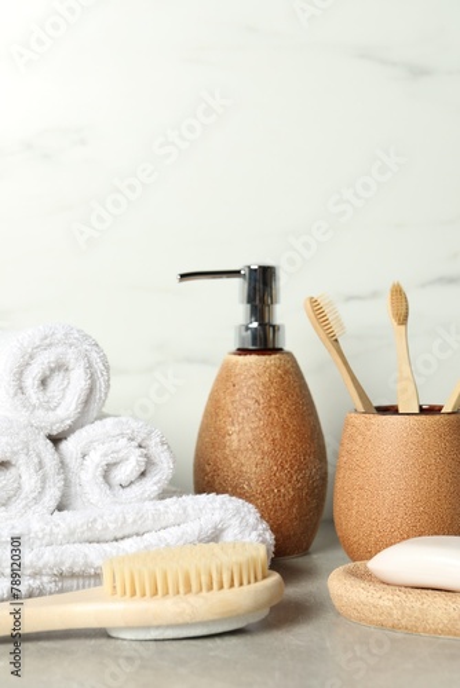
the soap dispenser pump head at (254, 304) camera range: 91 cm.
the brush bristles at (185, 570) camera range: 74 cm.
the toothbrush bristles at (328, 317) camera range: 90 cm.
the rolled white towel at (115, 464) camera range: 84 cm.
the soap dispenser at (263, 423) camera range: 90 cm.
